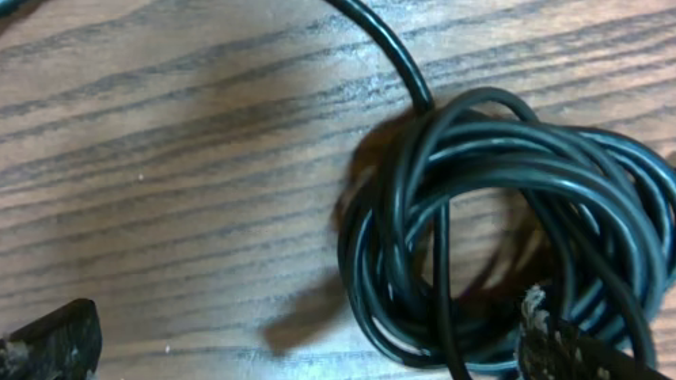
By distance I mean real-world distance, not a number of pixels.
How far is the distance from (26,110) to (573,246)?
0.546 ft

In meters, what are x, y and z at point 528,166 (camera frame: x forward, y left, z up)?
(0.113, -0.048, 0.006)

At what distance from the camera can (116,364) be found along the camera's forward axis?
14.6cm

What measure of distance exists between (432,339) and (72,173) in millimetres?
120

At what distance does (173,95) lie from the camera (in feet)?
0.421

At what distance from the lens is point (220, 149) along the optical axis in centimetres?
13.3

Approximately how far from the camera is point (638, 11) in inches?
5.41

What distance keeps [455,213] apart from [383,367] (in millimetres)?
59

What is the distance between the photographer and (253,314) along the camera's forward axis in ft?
0.481

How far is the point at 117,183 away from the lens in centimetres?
13.2

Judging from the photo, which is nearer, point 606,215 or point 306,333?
point 606,215

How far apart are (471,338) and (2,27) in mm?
167

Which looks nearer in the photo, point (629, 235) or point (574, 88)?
point (629, 235)

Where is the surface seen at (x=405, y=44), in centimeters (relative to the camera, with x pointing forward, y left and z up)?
(13.2, -2.0, 4.4)

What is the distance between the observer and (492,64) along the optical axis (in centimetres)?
13.6

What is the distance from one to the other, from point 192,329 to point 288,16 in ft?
0.342

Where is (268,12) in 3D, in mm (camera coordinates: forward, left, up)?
(126, 20, 52)

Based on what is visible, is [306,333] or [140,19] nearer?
[140,19]

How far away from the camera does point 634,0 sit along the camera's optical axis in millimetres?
137

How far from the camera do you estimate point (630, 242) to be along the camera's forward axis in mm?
119

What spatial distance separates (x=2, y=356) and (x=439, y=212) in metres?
0.110
